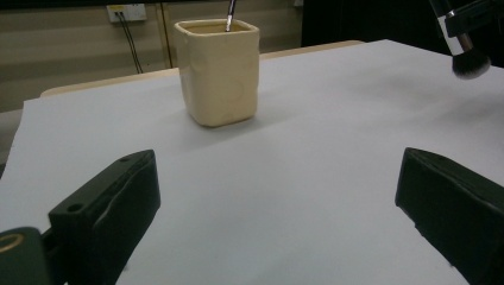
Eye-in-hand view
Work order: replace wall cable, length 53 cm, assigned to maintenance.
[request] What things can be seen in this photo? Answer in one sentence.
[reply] There is a cream cup with a thin stick-like item in it, a white tabletop, a brush with dark bristles at the upper right, dark gripper fingers, and a wall with a cable behind.
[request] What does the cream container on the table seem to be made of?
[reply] It seems to be made of glazed ceramic.
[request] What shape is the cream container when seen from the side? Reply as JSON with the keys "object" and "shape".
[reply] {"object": "cream container", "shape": "roughly square with rounded corners"}
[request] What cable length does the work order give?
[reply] 53 cm
[request] The cup at (219, 71) — real length? I need it in centimeters.
[reply] 13.6
[request] Quick check: width of the cup at (219, 71)? I need it in centimeters.
[reply] 9.2
